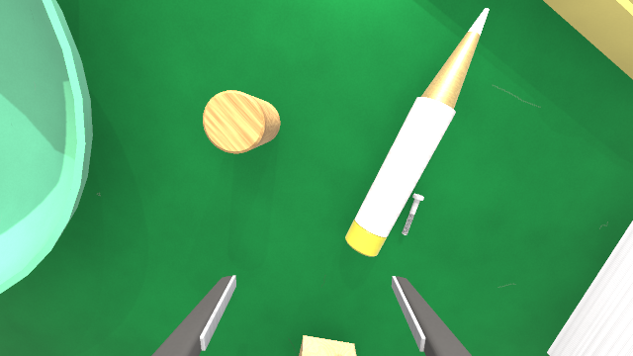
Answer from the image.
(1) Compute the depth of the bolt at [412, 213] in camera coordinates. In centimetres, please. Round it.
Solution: The depth is 14 cm.
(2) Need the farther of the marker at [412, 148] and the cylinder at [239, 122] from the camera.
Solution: The marker.
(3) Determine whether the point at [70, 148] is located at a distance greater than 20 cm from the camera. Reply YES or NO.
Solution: NO
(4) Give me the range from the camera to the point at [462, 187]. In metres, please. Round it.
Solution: Around 0.14 m.
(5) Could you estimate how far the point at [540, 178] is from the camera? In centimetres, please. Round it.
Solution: 14 cm, roughly.
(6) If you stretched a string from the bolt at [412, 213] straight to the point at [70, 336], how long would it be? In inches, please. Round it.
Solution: About 9 in.
